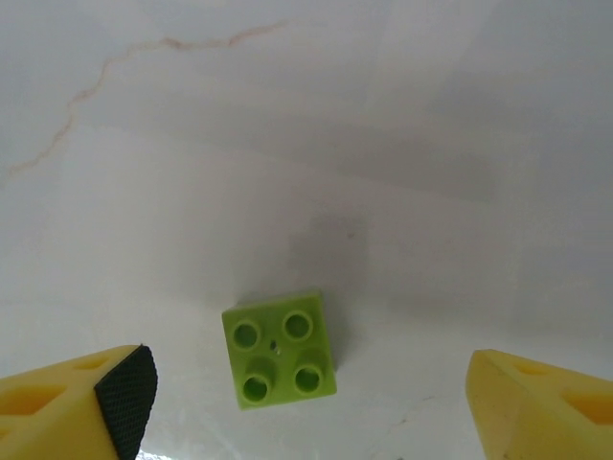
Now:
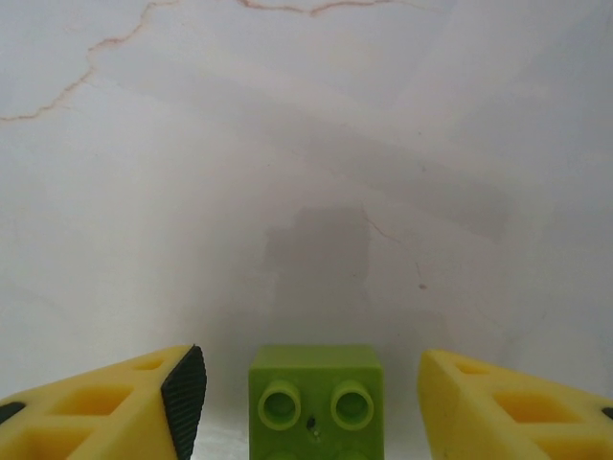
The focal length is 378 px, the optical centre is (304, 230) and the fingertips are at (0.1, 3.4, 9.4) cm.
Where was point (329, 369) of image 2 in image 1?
[279, 304]
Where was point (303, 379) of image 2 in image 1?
[261, 314]
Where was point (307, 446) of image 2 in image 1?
[272, 362]
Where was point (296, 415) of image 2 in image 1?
[258, 339]
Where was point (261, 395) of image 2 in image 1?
[231, 328]
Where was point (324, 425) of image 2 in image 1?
[282, 345]
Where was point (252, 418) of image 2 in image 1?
[228, 348]
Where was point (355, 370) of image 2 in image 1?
[297, 301]
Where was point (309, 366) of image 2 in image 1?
[264, 304]
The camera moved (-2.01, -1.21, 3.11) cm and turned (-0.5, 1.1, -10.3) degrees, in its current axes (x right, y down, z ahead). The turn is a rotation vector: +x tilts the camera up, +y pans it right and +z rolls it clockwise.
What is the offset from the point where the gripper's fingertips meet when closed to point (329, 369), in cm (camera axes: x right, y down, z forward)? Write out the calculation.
Same point in image 1: (279, 304)
Lens distortion: small
Without the rotation = (279, 304) rotated by (0.5, -1.1, 10.3) degrees = (259, 294)
Parallax in y = 294 - 369 = -75 px
Pixels from centre = 294 - 230 = 64 px
Depth = (focal length * move down - pixels from centre * move ahead) / parallax = (378 * (-1.21) - 64 * 3.11) / (-75) = (-457.38 - 199.04) / (-75) = -656.42 / (-75) = 8.8 cm
Right of the camera = (x - centre x) * depth / focal length = (329 - 304) * 8.8 / 378 = 0.6 cm
Down from the camera = (y - centre y) * depth / focal length = (369 - 230) * 8.8 / 378 = 3.2 cm
Offset = (right, down, depth) - fingertips = (0.6, 3.2, 8.8) - (0.1, 3.4, 9.4) = (0.5, -0.2, -0.6) cm
Would closing now pinch that exact spot? yes
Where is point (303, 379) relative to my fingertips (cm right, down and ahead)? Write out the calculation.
Same point in image 1: (261, 314)
Lens distortion: small
Without the rotation = (261, 314) rotated by (0.5, -1.1, 10.3) degrees = (240, 301)
Parallax in y = 301 - 379 = -78 px
Pixels from centre = 301 - 230 = 71 px
Depth = (focal length * move down - pixels from centre * move ahead) / parallax = (378 * (-1.21) - 71 * 3.11) / (-78) = (-457.38 - 220.81) / (-78) = -678.19 / (-78) = 8.7 cm
Right of the camera = (x - centre x) * depth / focal length = (303 - 304) * 8.7 / 378 = 0.0 cm
Down from the camera = (y - centre y) * depth / focal length = (379 - 230) * 8.7 / 378 = 3.4 cm
Offset = (right, down, depth) - fingertips = (0.0, 3.4, 8.7) - (0.1, 3.4, 9.4) = (-0.1, 0.0, -0.7) cm
Would closing now pinch that exact spot? yes
